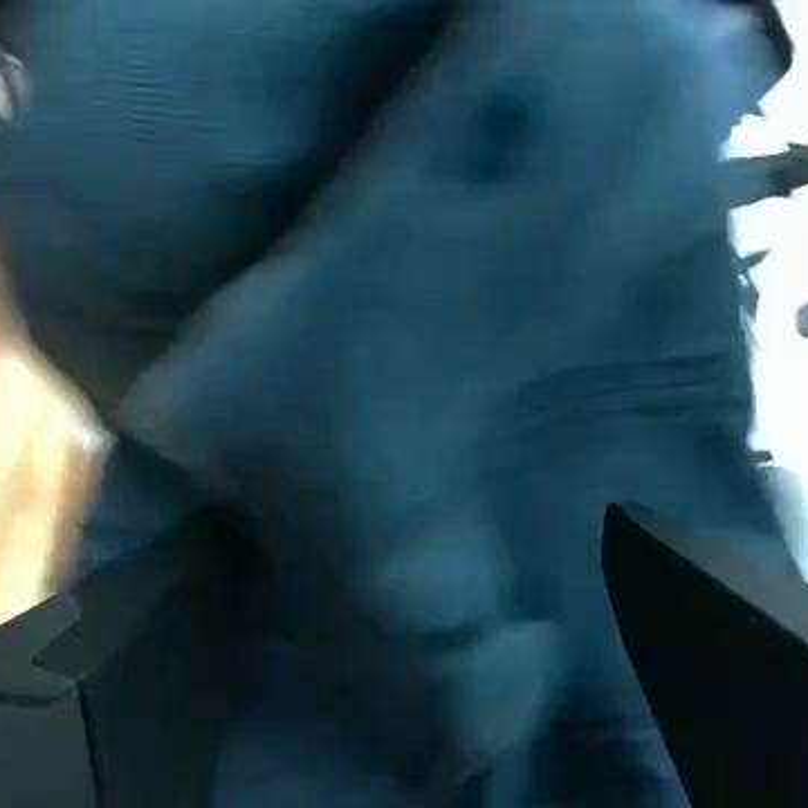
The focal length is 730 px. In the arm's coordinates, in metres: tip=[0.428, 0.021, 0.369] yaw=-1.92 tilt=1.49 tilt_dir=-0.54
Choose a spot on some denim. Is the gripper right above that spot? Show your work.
Denim: pixel (463, 405)
Where the gripper would land: left of the picture
Error right in the picture ≈ -0.019 m, ignoring height (the point only appears right of the landing spot because of the viewpoint)
Error up in the picture ≈ 0.002 m
Picture right, in the arm's axes = (cos(yaw), sin(yaw)) = (cos(-1.92), sin(-1.92)) = (-0.342, -0.940)
Picture up, in the arm's axes = (-sin(yaw), cos(yaw)) = (0.940, -0.342)
Move = error right × picture right + error up × picture up = -0.019 × (-0.342, -0.940) + 0.002 × (0.940, -0.342) = (0.008, 0.017) m
Goal = tip + move = (0.428, 0.021) + (0.008, 0.017) = (0.436, 0.038) m
Length of the move = √(0.008² + 0.017²) = 0.019 m
Lined up (within 0.02 m)? 0.019 < 0.02, so yes
